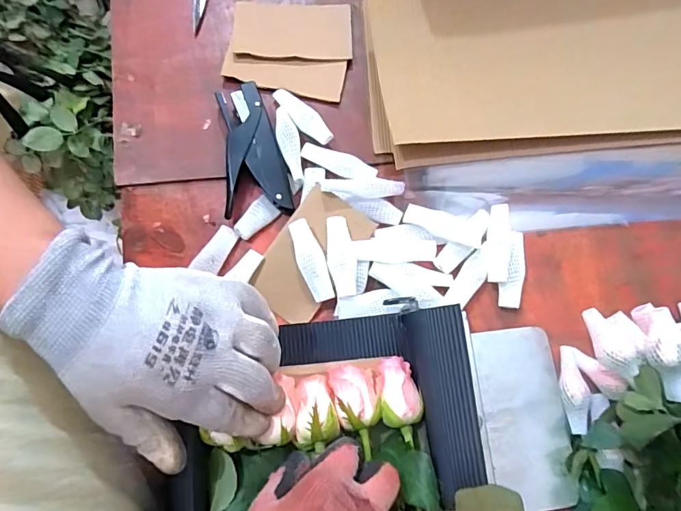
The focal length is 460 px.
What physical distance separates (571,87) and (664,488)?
1.473 feet

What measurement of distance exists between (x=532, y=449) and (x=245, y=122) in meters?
0.45

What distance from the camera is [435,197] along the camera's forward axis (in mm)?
512

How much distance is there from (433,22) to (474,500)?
19.35 inches

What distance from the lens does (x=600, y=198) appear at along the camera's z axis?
1.810 feet

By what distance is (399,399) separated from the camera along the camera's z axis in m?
0.32

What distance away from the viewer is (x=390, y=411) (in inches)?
12.65

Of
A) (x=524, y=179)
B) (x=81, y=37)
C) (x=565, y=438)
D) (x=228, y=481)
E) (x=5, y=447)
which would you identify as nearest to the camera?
(x=5, y=447)

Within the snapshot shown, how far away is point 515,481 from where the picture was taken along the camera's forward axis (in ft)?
1.46

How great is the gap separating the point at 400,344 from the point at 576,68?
43.1 cm

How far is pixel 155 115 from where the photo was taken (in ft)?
1.76

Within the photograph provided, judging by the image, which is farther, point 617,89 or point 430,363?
point 617,89

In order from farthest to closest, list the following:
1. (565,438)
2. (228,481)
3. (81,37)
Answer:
(81,37) → (565,438) → (228,481)

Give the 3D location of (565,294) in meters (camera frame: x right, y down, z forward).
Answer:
(0.253, 0.043, 0.520)

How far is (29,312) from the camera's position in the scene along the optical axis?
9.14 inches

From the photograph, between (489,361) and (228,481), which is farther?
(489,361)

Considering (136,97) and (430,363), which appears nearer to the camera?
(430,363)

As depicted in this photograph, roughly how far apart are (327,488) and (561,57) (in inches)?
21.74

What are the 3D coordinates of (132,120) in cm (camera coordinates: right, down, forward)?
(-23.8, -15.5, 53.2)

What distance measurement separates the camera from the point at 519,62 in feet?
1.82

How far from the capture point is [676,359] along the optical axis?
1.346ft

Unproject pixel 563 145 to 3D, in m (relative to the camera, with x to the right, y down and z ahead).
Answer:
(0.241, -0.119, 0.500)

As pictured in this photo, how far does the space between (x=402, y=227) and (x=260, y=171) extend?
0.17 m
